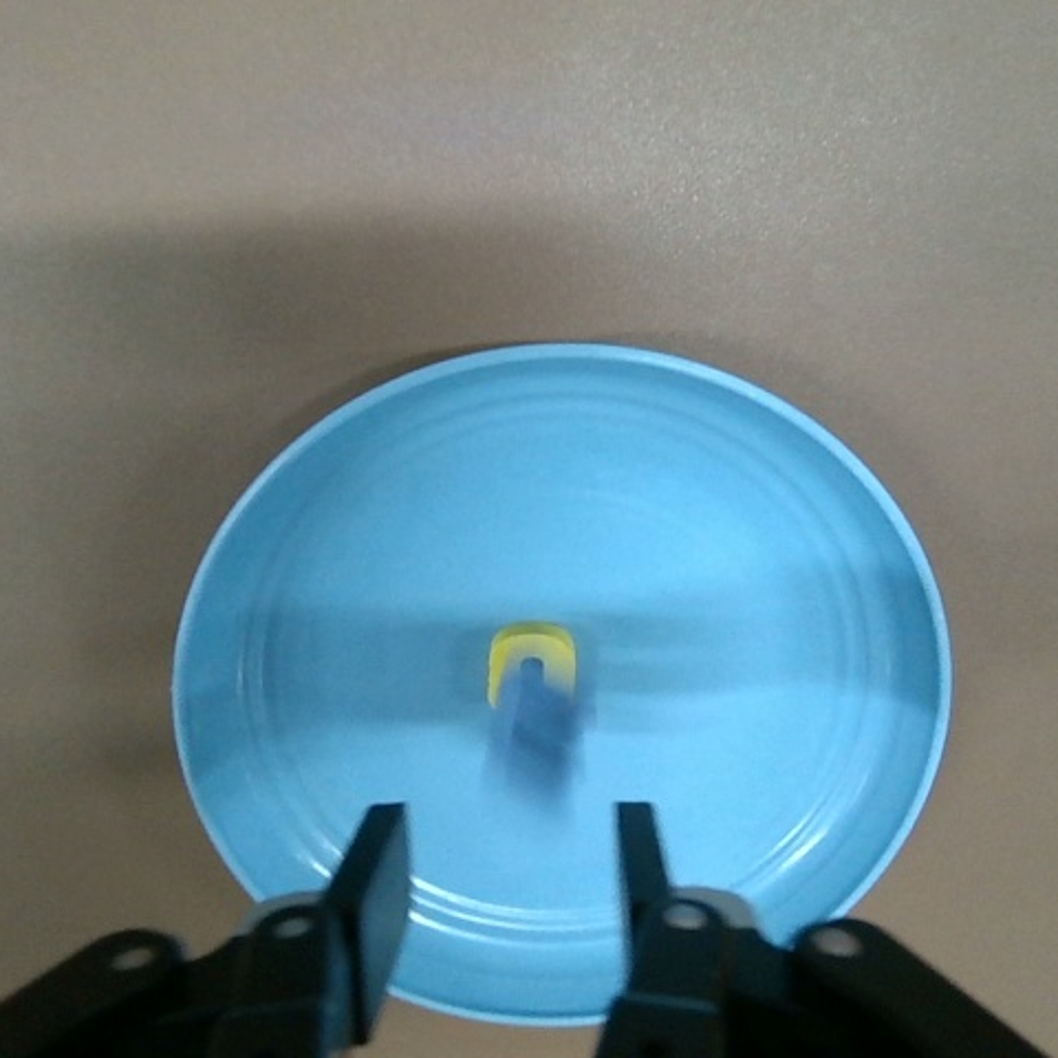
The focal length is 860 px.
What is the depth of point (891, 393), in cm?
21.7
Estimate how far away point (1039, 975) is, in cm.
28.3
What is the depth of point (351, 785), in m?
0.24
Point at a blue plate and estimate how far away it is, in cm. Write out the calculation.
Pixel: (629, 497)
Opposite edges: (206, 822), (906, 524)
Size in pixels = sqrt((906 - 206)^2 + (822 - 524)^2) = 761 px
Actual size: about 19.2 cm
Distance from the camera = focal length * actual size / size in pixels = 860 * 19.2 / 761 = 21.7 cm
